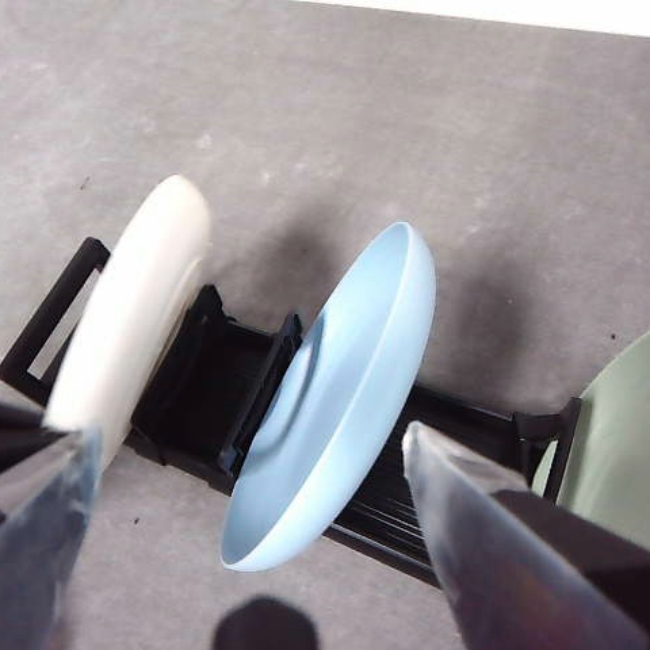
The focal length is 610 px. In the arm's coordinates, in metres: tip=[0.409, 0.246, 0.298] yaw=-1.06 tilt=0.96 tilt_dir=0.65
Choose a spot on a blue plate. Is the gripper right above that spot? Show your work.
Blue plate: at (328, 452)
Going straight down, the gripper lands at: (338, 618)
Gap right in the picture ≈ 0.011 m
Gap up in the picture ≈ 0.032 m
Picture right, in the arm's axes = (cos(yaw), sin(yaw)) = (cos(-1.06), sin(-1.06)) = (0.489, -0.872)
Picture up, in the arm's axes = (-sin(yaw), cos(yaw)) = (0.872, 0.489)
Move = gap right · picture right + gap up · picture up = 0.011 · (0.489, -0.872) + 0.032 · (0.872, 0.489) = (0.033, 0.006) m
Target = tip + move = (0.409, 0.246) + (0.033, 0.006) = (0.442, 0.252) m
Length of the move = √(0.033² + 0.006²) = 0.034 m
Lined up (within 0.02 m)? 0.034 ≥ 0.02, so no
